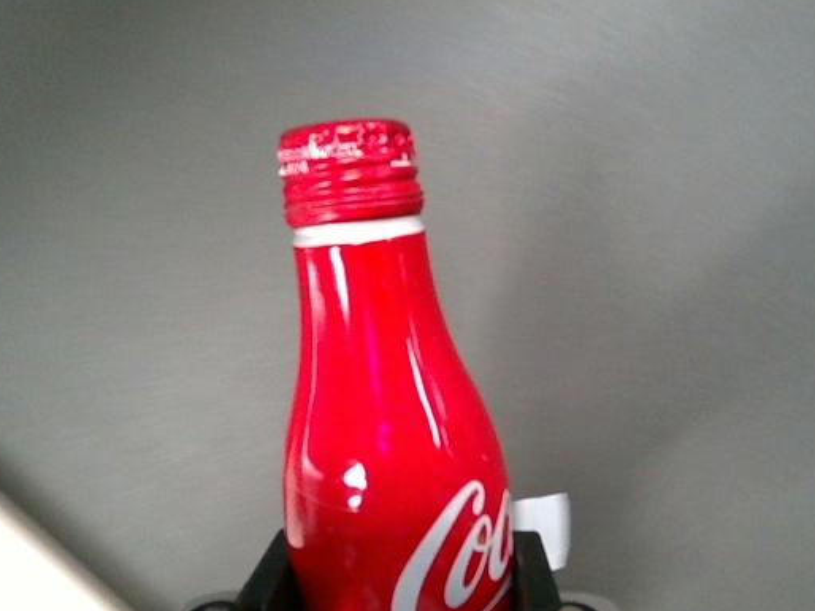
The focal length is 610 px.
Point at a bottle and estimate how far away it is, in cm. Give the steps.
Location: (395, 476)
Opposite edges: (289, 429), (488, 421)
Size in pixels = √((488 − 289)² + (429 − 421)²) = 199 px
Actual size ≈ 4.0 cm
Depth = focal length × actual size / size in pixels = 610 × 4.0 / 199 = 12.3 cm
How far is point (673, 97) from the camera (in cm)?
21.4
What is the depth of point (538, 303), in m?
0.22
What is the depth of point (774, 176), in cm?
21.5
